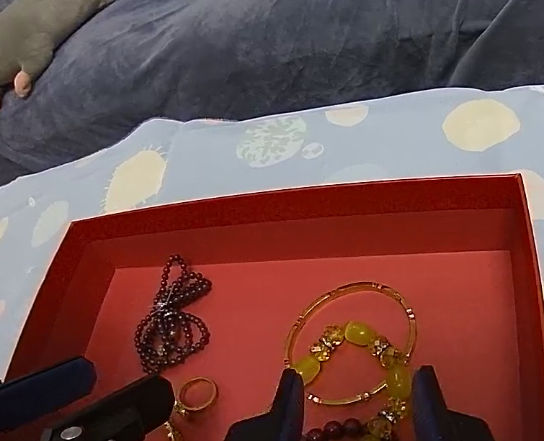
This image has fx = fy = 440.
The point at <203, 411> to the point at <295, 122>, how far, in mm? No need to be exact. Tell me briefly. About 198 mm, straight-line.
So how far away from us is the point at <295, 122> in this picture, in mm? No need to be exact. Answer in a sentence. I'd estimate 306 mm.
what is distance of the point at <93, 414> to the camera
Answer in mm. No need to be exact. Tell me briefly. Estimated at 122 mm.
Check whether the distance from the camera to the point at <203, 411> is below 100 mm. No
